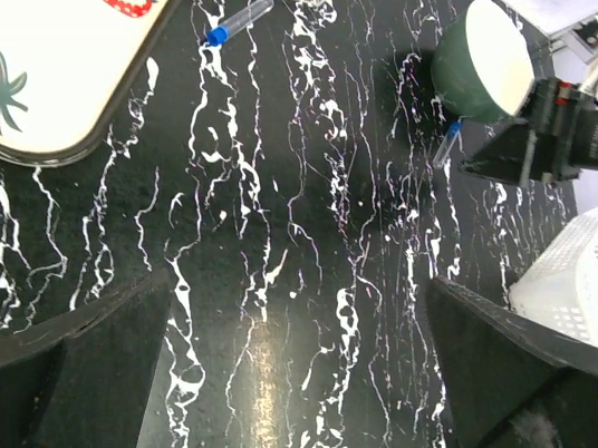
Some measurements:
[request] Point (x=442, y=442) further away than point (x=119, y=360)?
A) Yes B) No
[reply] A)
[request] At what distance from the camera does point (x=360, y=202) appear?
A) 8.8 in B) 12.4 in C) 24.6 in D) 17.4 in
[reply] D)
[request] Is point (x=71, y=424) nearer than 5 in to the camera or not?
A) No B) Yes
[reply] B)
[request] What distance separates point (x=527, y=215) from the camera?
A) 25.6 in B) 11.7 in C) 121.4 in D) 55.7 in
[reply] A)
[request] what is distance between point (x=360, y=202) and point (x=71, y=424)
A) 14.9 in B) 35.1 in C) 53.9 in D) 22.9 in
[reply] A)
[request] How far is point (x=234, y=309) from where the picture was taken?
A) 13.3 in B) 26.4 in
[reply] A)
